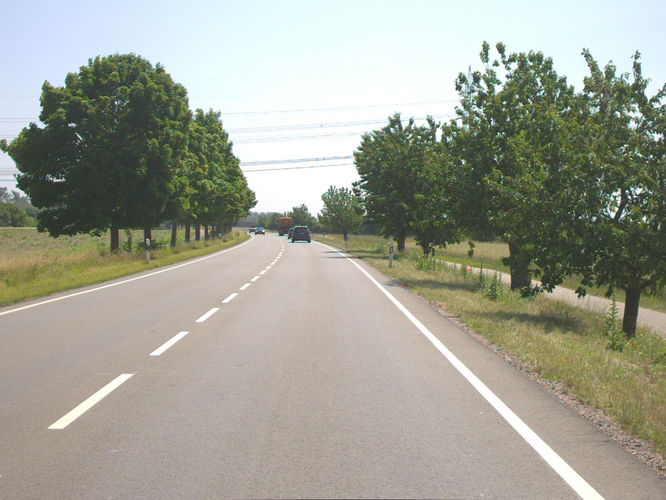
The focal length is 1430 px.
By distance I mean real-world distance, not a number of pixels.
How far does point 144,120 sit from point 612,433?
57277 millimetres

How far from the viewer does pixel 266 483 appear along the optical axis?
27.8 feet

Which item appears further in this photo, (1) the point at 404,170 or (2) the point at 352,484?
(1) the point at 404,170

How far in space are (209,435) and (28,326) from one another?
11.1 meters

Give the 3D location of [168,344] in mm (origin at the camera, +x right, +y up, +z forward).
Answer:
(-2098, -1195, 18236)

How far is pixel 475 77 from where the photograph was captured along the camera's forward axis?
132ft

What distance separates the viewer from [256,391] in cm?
1317

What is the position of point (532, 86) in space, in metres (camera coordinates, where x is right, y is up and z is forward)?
(5.52, 4.51, 39.47)

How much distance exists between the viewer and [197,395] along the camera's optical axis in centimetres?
1275

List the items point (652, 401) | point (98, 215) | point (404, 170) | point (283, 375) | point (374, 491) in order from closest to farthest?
point (374, 491), point (652, 401), point (283, 375), point (98, 215), point (404, 170)

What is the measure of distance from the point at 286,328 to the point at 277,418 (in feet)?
32.3

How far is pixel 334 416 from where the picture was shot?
453 inches

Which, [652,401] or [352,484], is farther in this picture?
[652,401]

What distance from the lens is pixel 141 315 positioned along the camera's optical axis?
24.1m

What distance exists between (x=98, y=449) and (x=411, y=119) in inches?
2630

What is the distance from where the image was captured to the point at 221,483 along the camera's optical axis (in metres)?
8.61

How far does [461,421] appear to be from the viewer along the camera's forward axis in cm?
1125

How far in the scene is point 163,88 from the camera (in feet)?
217

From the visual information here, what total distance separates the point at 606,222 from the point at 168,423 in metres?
16.3

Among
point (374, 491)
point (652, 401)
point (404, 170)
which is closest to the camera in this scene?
point (374, 491)

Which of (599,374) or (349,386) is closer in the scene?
(349,386)

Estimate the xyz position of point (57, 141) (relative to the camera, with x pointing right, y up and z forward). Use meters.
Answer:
(-12.65, 4.98, 65.64)

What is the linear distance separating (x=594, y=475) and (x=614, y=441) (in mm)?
1400
